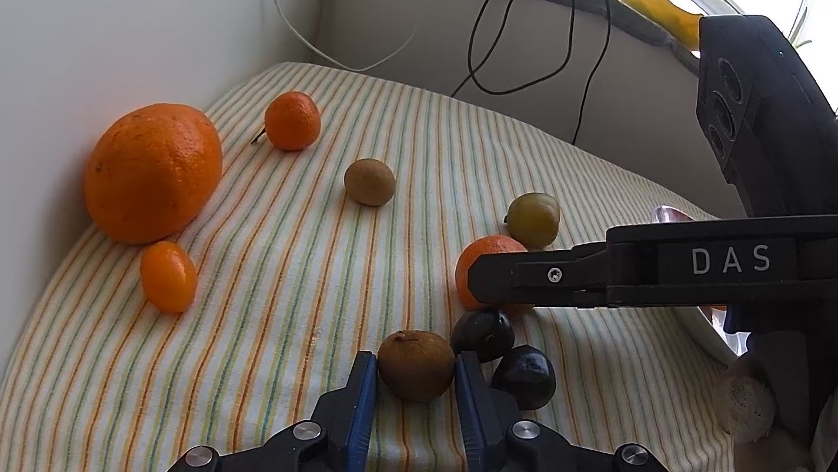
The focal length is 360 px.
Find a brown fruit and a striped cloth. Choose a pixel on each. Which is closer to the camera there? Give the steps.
Brown fruit: at (415, 362), depth ≈ 11.5 cm
Striped cloth: at (307, 277), depth ≈ 14.6 cm
Compare the depths: 11.5 < 14.6
Answer: brown fruit
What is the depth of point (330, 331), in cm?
13.3
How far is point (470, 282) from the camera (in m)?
0.140
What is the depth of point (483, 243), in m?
0.152
